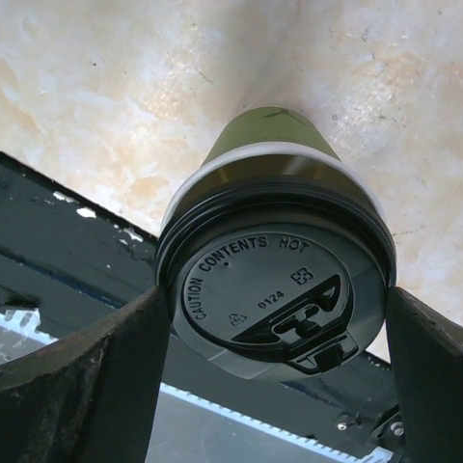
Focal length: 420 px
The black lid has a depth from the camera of 5 inches.
